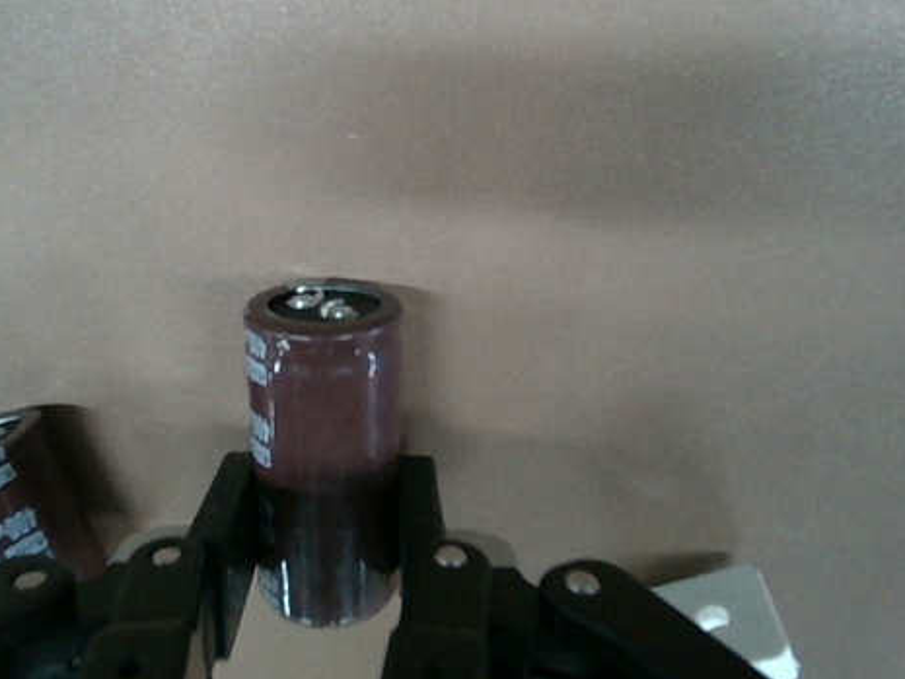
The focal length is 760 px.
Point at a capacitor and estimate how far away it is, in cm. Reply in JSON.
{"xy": [322, 337], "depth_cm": 13.6}
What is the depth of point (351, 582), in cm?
14.7
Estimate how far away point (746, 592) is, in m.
0.152
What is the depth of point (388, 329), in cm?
14.2
